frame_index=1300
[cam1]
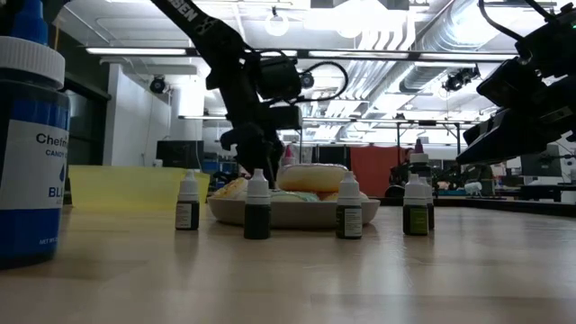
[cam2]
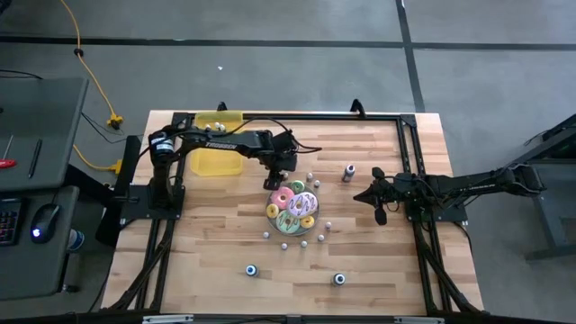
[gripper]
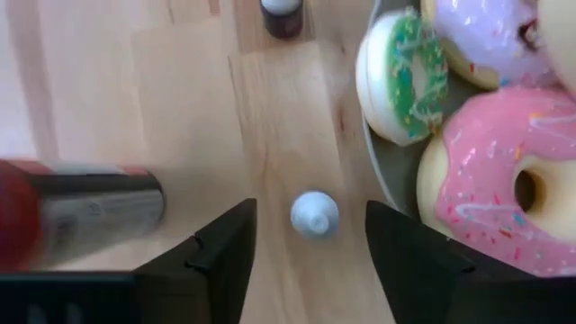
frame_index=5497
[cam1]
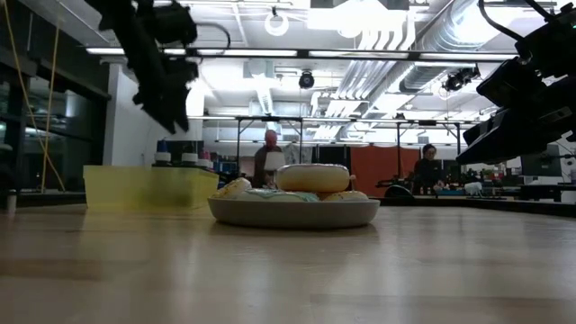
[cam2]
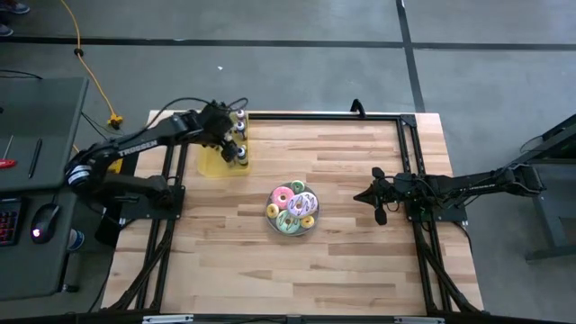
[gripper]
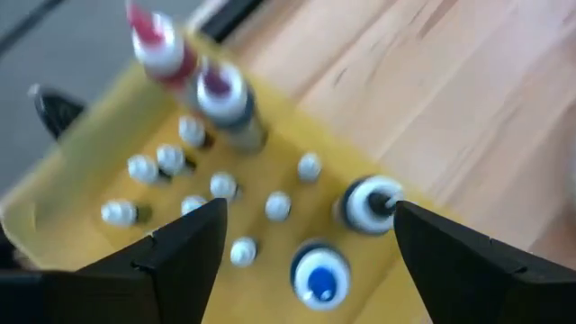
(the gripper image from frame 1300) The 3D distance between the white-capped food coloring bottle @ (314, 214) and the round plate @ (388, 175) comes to 3.7 cm.
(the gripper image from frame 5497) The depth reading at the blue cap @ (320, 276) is 14.4 cm.
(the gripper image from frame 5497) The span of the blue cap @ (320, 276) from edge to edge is 1.5 cm.
